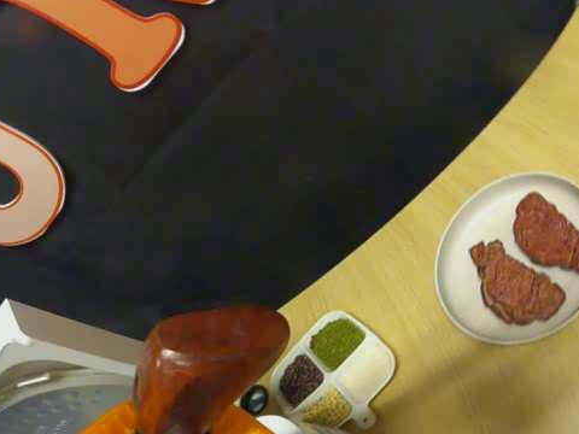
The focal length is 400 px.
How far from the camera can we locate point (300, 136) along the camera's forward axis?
1.593 feet

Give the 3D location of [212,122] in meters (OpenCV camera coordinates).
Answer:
(-0.088, -0.130, 0.447)

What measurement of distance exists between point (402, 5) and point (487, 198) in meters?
0.273

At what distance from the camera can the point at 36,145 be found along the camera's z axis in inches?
15.93

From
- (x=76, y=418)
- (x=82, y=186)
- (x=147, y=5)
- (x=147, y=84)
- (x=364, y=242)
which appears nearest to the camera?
(x=76, y=418)

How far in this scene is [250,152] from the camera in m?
0.484

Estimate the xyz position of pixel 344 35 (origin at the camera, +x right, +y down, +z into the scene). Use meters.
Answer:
(0.081, -0.238, 0.413)

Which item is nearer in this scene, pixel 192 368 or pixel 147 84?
pixel 192 368

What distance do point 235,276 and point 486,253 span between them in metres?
0.381

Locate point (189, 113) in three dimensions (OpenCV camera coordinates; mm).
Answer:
(-113, -140, 434)

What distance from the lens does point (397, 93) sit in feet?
1.550

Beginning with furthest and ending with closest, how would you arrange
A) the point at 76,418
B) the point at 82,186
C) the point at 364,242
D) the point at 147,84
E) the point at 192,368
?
the point at 364,242 > the point at 82,186 > the point at 147,84 > the point at 76,418 > the point at 192,368

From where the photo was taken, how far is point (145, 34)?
1.183ft

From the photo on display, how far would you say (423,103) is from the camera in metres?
0.488

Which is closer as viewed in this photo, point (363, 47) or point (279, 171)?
point (363, 47)

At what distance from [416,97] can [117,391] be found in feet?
1.635

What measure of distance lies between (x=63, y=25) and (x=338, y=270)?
1.700 feet

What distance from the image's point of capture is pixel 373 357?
0.425 meters

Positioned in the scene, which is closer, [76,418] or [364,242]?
[76,418]

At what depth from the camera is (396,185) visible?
1.850 ft

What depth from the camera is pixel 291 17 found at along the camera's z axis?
0.388 metres

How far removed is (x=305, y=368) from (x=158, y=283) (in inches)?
11.07

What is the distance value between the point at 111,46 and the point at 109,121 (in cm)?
10.6
